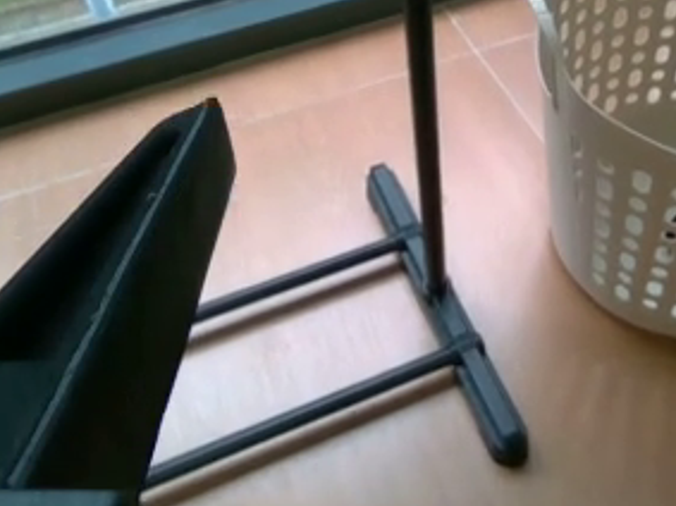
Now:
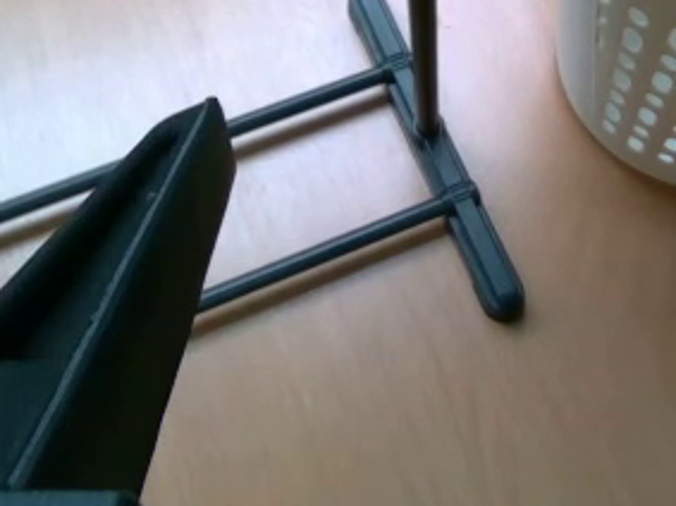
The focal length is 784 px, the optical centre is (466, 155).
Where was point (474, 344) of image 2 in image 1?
[481, 488]
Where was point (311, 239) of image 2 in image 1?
[329, 391]
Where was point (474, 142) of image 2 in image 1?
[478, 301]
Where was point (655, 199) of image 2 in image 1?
[647, 350]
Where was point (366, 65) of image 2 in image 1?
[381, 236]
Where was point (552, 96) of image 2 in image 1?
[549, 261]
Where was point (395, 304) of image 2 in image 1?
[406, 449]
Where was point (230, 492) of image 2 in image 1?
out of view
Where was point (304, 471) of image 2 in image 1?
out of view
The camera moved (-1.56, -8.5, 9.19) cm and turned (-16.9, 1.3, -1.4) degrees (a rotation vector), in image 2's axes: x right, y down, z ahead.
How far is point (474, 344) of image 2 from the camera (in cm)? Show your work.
Same point in image 1: (481, 488)
Lens distortion: small
Corrected for the turn = (481, 488) rotated by (16.9, -1.3, 1.4) degrees = (458, 239)
Parallax in y = 239 - 344 = -105 px
Pixels from centre = 239 - 155 = 84 px
Depth = (focal length * move down - pixels from centre * move ahead) / parallax = (784 * (-8.5) - 84 * 9.19) / (-105) = (-6664 - 771.96) / (-105) = -7435.96 / (-105) = 70.8 cm
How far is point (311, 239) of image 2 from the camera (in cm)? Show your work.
Same point in image 1: (329, 391)
Lens distortion: small
Corrected for the turn = (329, 391) rotated by (16.9, -1.3, 1.4) degrees = (314, 150)
Parallax in y = 150 - 239 = -89 px
Pixels from centre = 150 - 155 = -5 px
Depth = (focal length * move down - pixels from centre * move ahead) / parallax = (784 * (-8.5) - (-5) * 9.19) / (-89) = (-6664 - (-45.95)) / (-89) = -6618.05 / (-89) = 74.4 cm
